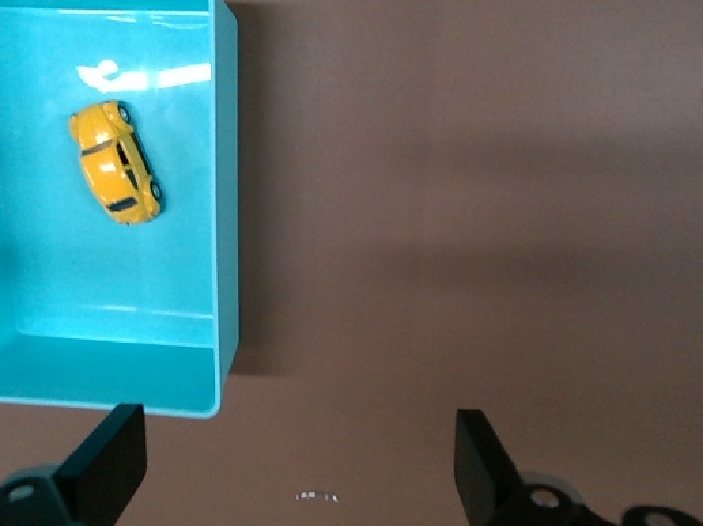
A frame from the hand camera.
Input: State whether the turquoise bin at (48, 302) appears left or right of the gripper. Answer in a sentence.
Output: The turquoise bin at (48, 302) lies to the gripper's left.
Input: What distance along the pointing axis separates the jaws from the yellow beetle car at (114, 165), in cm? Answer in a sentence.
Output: Projected onto the approach axis, the distance from the fingertips to the yellow beetle car at (114, 165) comes to 27.7 cm.
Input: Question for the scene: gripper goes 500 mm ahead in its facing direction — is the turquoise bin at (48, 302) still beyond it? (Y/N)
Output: N
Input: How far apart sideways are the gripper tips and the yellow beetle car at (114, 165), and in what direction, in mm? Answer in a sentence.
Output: To line the gripper up with the yellow beetle car at (114, 165), it needs to move 171 mm to the left.
